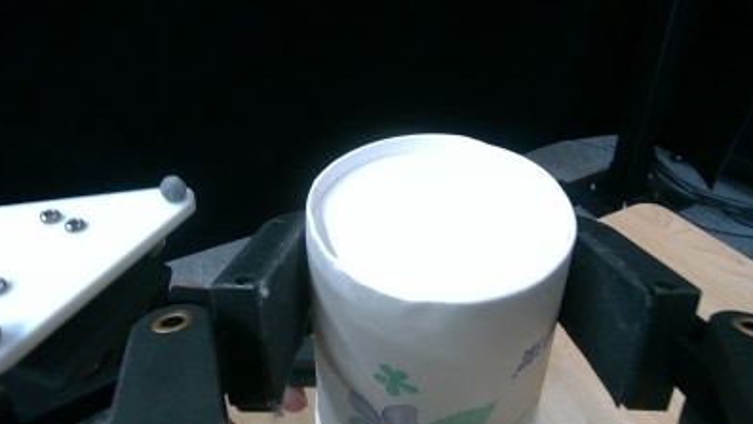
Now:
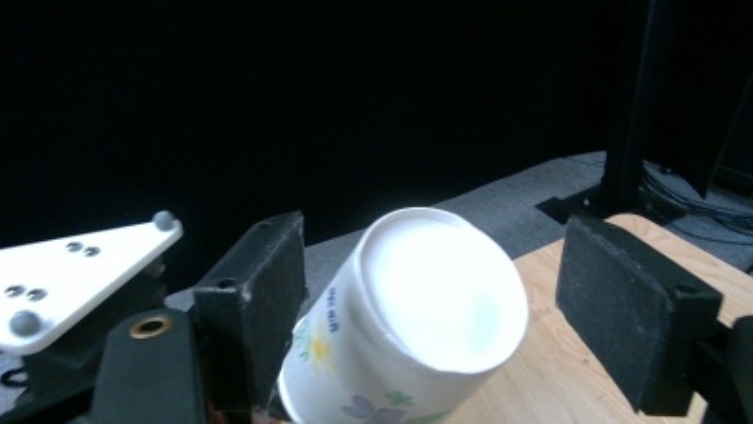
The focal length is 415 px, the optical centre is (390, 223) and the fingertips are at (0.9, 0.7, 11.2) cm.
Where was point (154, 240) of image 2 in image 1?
[162, 214]
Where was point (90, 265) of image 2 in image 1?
[74, 244]
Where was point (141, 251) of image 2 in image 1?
[144, 229]
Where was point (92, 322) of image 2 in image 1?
[77, 326]
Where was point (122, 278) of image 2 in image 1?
[120, 265]
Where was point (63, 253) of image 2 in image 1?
[36, 226]
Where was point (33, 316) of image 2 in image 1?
out of view
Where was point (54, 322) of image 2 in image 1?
[21, 332]
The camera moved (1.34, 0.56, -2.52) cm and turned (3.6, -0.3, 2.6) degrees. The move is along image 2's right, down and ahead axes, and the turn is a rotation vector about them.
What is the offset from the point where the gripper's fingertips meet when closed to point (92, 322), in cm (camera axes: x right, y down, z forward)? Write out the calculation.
Match in image 1: (77, 326)
Lens distortion: small
Corrected for the turn = (77, 326) rotated by (-3.6, 0.3, -2.6) degrees = (80, 368)
Shift in y = 368 - 322 = 46 px
Pixels from centre = 368 - 223 = 145 px
Depth = (focal length * move down - pixels from centre * move ahead) / shift = (415 * 0.56 - 145 * (-2.52)) / 46 = (232.4 - (-365.4)) / 46 = 597.8 / 46 = 13.0 cm
Right of the camera ≈ -9.5 cm
Down from the camera ≈ 3.1 cm
Offset = (right, down, depth) - fingertips = (-9.5, 3.1, 13.0) - (0.9, 0.7, 11.2) = (-10.4, 2.4, 1.8) cm
If I closed now, would that point be between the fingertips? no
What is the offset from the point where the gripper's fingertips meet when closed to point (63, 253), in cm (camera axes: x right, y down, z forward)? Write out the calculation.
Match in image 1: (36, 226)
Lens distortion: small
Corrected for the turn = (36, 226) rotated by (-3.6, 0.3, -2.6) degrees = (40, 268)
Shift in x = 40 - 63 = -23 px
Pixels from centre = 40 - 390 = -350 px
Depth = (focal length * move right - pixels from centre * move ahead) / shift = (415 * 1.34 - (-350) * (-2.52)) / (-23) = (556.1 - 882) / (-23) = -325.9 / (-23) = 14.2 cm
Right of the camera = (x - centre x) * depth / focal length = (63 - 390) * 14.2 / 415 = -11.2 cm
Down from the camera = (y - centre y) * depth / focal length = (253 - 223) * 14.2 / 415 = 1.0 cm
Offset = (right, down, depth) - fingertips = (-11.2, 1.0, 14.2) - (0.9, 0.7, 11.2) = (-12.1, 0.3, 3.0) cm
If I closed now, would that point be between the fingertips? no
